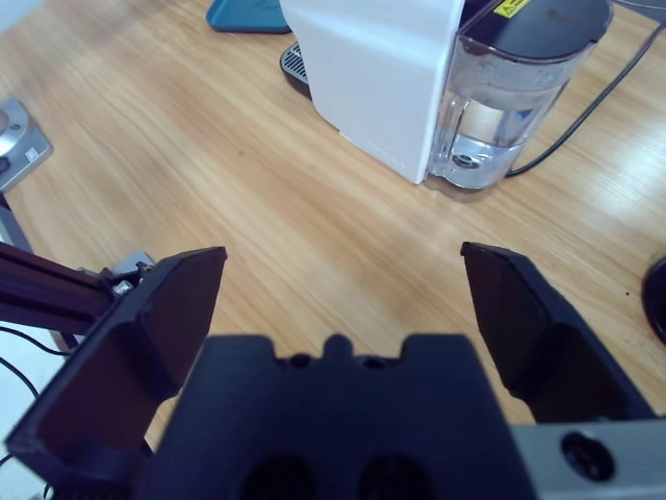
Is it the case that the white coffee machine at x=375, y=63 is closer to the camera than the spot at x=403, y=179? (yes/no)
Yes.
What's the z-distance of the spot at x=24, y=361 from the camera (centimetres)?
33.7 centimetres.
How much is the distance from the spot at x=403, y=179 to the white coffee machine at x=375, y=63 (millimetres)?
129 millimetres.
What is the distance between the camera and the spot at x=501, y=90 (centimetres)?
20.4 centimetres.
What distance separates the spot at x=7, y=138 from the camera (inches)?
17.2 inches.
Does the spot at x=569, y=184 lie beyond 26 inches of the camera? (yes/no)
No.
